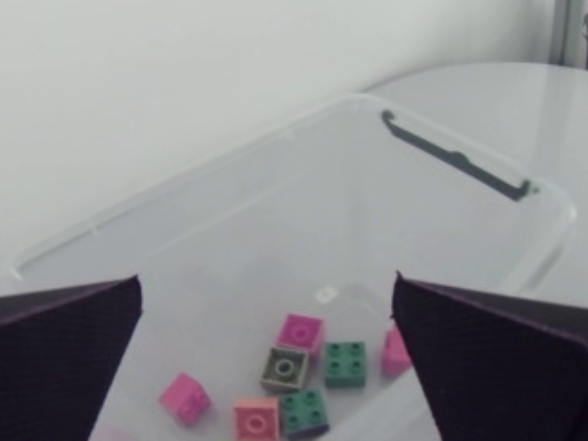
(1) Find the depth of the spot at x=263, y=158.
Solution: approx. 262mm
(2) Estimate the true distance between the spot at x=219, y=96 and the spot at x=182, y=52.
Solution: approx. 84mm
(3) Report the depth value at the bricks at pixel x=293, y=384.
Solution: approx. 292mm
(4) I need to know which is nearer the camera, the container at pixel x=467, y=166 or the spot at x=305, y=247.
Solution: the container at pixel x=467, y=166
